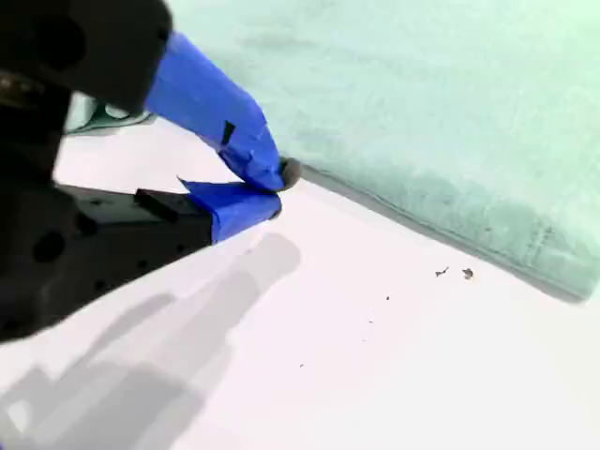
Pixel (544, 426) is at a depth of 10.7 centimetres.
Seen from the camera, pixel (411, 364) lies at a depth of 12.3 centimetres.
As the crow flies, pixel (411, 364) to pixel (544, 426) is 3.6 centimetres.
